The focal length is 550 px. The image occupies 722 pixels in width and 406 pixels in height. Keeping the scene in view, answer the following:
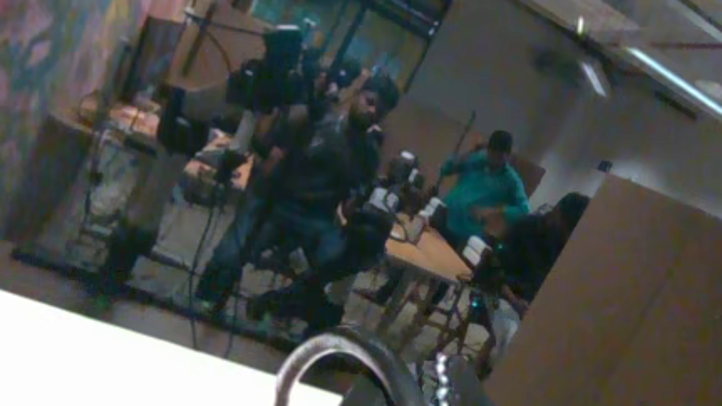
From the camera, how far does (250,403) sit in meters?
0.524

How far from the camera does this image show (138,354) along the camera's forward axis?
50.8 cm

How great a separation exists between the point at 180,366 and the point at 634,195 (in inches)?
44.04

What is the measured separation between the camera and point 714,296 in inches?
38.44

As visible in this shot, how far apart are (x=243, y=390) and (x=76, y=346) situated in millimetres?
148

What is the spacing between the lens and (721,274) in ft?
3.213

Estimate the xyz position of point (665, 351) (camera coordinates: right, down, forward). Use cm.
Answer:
(60.5, 29.5, 102.2)

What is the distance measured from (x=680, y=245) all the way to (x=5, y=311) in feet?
3.742

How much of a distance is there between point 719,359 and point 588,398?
308 mm

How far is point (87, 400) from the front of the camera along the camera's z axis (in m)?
0.485

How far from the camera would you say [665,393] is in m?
0.989

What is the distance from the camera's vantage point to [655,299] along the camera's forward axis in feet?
3.566

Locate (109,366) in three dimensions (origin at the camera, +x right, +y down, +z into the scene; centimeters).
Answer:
(-21.2, 13.9, 48.8)

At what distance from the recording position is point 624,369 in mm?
1095

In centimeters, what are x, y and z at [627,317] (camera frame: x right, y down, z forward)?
(58.1, 25.1, 113.3)

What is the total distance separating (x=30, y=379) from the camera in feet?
1.550

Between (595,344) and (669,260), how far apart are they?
0.821 feet
